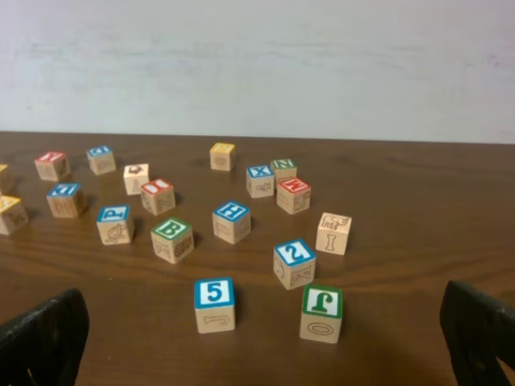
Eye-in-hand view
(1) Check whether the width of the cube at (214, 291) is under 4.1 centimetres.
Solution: yes
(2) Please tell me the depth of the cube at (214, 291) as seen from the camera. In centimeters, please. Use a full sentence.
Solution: From the viewpoint of this photo, the cube at (214, 291) is 27.7 centimetres away.
